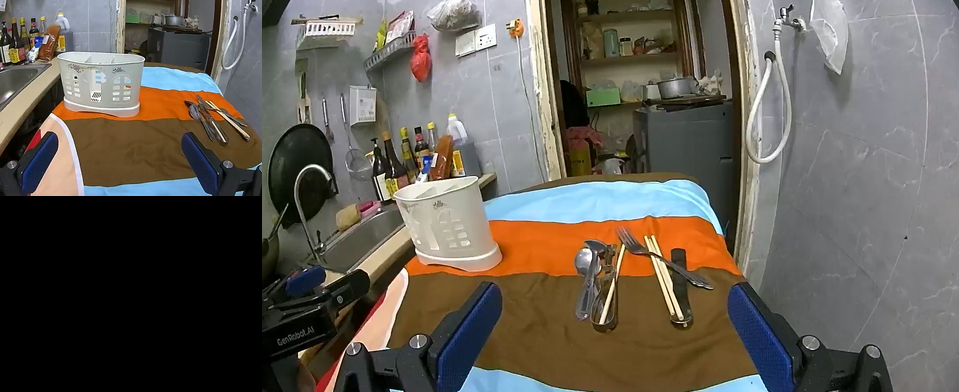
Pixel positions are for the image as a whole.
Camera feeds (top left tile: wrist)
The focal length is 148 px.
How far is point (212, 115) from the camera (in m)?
0.336
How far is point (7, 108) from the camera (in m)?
0.326
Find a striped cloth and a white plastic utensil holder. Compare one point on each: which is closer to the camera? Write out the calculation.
Striped cloth: pixel (134, 151), depth ≈ 24.1 cm
White plastic utensil holder: pixel (102, 83), depth ≈ 29.1 cm
Depths: 24.1 < 29.1
Closer to the camera: striped cloth
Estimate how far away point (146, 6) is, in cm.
188.7
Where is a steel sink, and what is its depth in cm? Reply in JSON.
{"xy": [0, 86], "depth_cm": 59.9}
